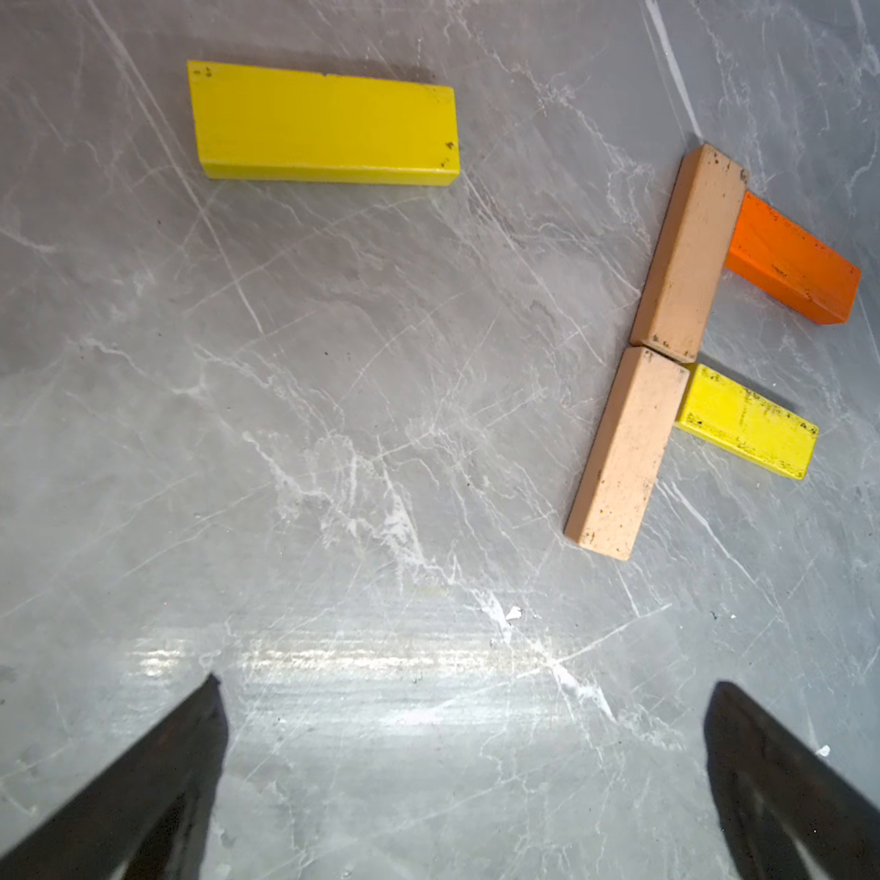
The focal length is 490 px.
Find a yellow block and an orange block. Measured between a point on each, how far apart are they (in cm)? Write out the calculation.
Yellow block: at (282, 123), depth ≈ 16.6 cm
Orange block: at (776, 254), depth ≈ 24.1 cm
Gap in the image plane ≈ 21.4 cm
Depth gap = 24.1 − 16.6 = 7.5 cm
Total distance = √(gap in the image plane² + depth gap²) = √(21.4² + 7.5²) = 22.7 cm
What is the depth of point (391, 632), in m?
0.208
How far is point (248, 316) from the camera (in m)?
0.180
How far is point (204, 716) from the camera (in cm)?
8.4
